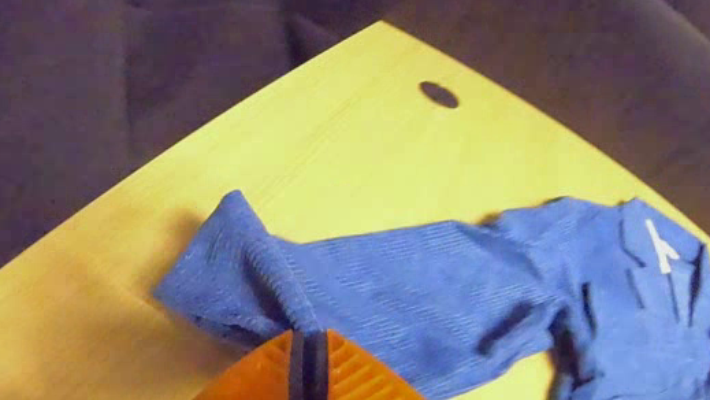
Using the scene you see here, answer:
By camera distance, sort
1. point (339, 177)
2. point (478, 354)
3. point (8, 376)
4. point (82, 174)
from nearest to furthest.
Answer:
point (8, 376), point (478, 354), point (339, 177), point (82, 174)

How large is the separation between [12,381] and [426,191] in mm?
313

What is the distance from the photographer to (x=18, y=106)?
319 millimetres

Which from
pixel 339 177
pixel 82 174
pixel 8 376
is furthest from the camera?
pixel 82 174

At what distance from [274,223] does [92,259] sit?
0.367 ft

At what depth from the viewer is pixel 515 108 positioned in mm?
514

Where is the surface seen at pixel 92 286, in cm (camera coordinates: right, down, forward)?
(-13.6, 5.3, 19.4)

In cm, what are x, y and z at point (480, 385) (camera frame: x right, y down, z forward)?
(7.6, 12.2, 22.8)

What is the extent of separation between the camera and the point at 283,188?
0.938 feet

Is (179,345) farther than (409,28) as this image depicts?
No

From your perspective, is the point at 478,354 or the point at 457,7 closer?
the point at 478,354

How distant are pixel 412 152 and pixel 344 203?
0.101 meters

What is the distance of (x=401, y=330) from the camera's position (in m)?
0.234

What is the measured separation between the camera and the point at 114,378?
6.71 inches

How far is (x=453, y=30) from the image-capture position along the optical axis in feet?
1.662

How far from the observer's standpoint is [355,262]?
25.5cm

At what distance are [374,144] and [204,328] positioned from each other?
0.711 feet

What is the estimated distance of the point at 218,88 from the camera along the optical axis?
1.844ft

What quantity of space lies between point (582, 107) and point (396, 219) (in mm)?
372

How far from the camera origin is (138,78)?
0.442 m

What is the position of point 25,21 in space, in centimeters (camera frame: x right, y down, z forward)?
(-28.6, -18.1, 27.3)

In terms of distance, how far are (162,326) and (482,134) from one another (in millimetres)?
365

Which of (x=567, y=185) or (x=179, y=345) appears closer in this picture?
(x=179, y=345)
